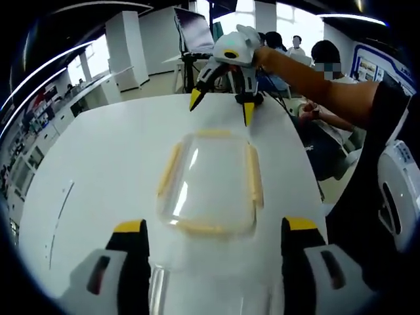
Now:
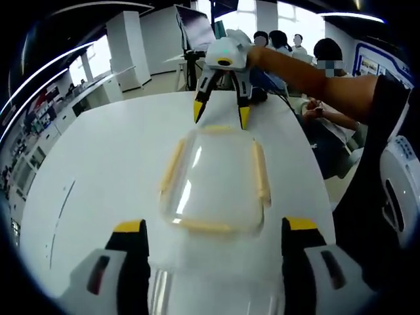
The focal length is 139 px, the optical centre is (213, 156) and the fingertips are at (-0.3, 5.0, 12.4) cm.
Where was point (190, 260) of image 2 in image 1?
[187, 260]
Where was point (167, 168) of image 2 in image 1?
[164, 171]
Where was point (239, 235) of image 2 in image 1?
[235, 236]
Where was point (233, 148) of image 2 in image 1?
[228, 152]
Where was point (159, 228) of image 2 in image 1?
[157, 228]
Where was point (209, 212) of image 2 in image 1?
[205, 214]
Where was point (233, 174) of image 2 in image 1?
[228, 177]
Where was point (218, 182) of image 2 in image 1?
[214, 184]
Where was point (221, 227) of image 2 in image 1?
[214, 228]
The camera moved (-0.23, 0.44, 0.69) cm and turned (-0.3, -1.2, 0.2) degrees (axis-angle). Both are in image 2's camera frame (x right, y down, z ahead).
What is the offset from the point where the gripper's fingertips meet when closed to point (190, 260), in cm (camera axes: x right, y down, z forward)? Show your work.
Same point in image 1: (187, 260)
Lens distortion: too large to triangulate
Depth ≈ 13.6 cm
Right of the camera ≈ -2.8 cm
Down from the camera ≈ 12.9 cm
From the fingertips = (right, down, depth) - fingertips = (-2.8, 12.9, 13.6) - (-0.3, 5.0, 12.4) = (-2.5, 7.9, 1.2) cm
Between the fingers? no
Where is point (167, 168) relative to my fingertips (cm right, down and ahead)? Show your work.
Same point in image 1: (164, 171)
Lens distortion: small
Without the rotation = (164, 171) rotated by (0.3, 1.2, -0.2) degrees = (167, 170)
Disparity in y = 170 - 168 = 2 px, too small to triangulate
Depth ≈ 21.8 cm
Right of the camera ≈ -7.5 cm
Down from the camera ≈ 1.9 cm
From the fingertips = (right, down, depth) - fingertips = (-7.5, 1.9, 21.8) - (-0.3, 5.0, 12.4) = (-7.2, -3.1, 9.4) cm
Between the fingers? no
